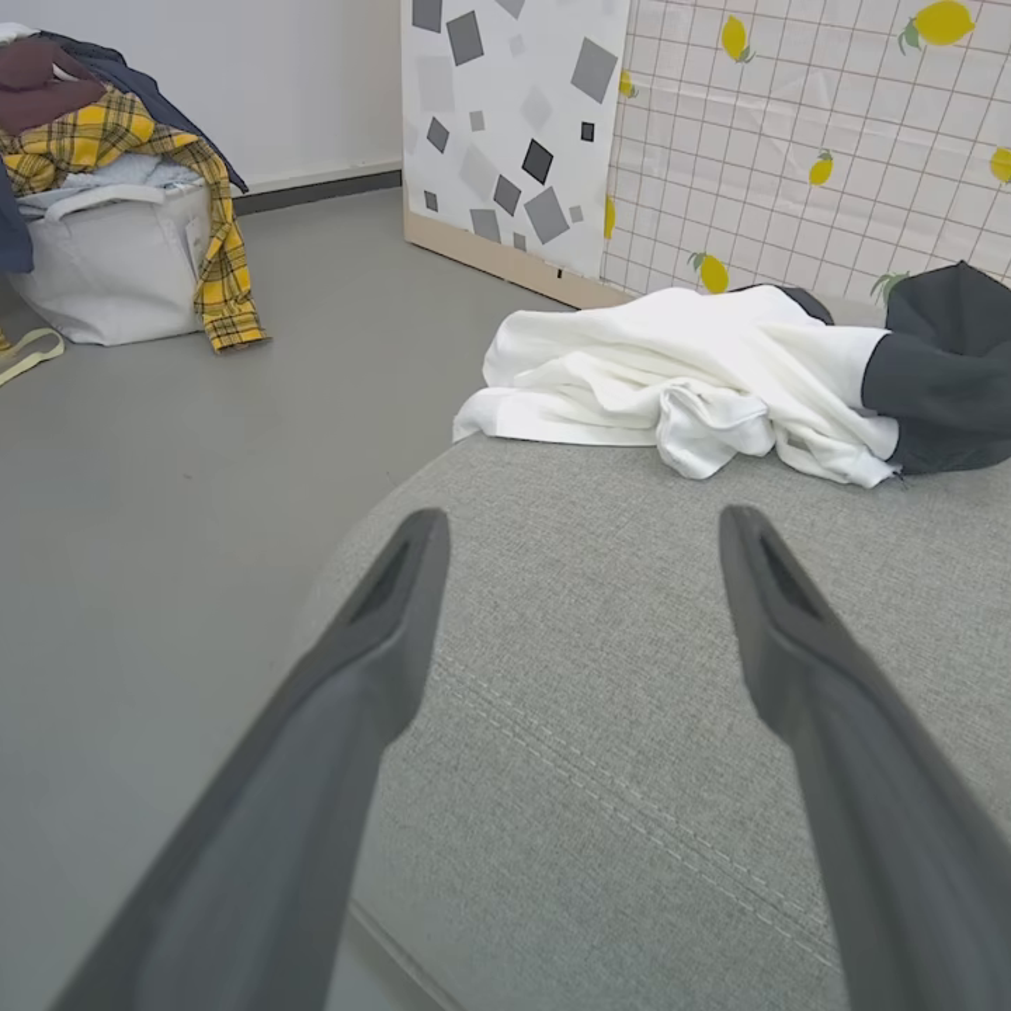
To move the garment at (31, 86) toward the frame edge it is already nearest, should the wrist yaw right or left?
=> right
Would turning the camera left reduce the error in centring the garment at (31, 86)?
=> yes
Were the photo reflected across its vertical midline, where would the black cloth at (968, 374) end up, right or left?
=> left
